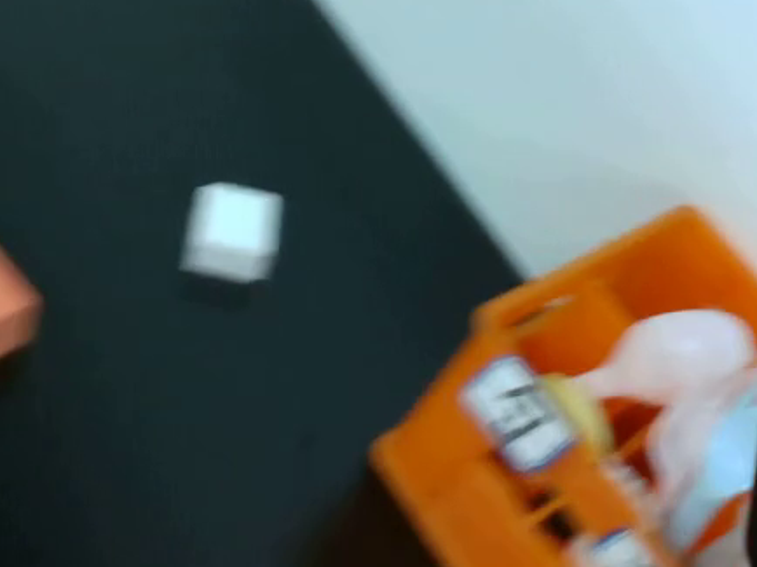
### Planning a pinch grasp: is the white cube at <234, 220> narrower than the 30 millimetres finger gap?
No

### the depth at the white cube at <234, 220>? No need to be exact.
Approx. 20 inches

